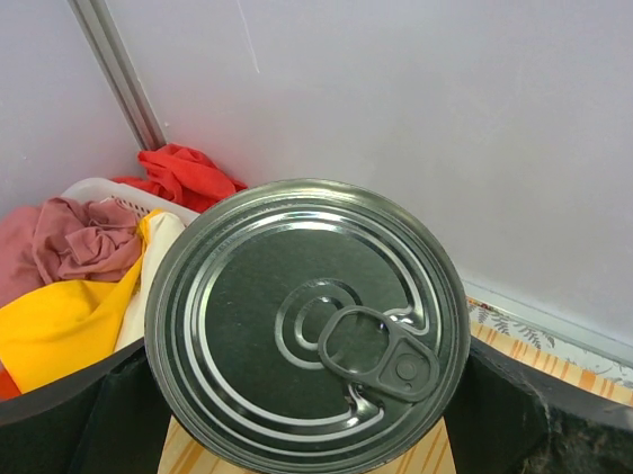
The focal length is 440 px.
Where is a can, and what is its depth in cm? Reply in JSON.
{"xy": [308, 320], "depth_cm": 12.0}
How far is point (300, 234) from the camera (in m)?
0.126
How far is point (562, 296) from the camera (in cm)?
54.6
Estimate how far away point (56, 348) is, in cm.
47.3
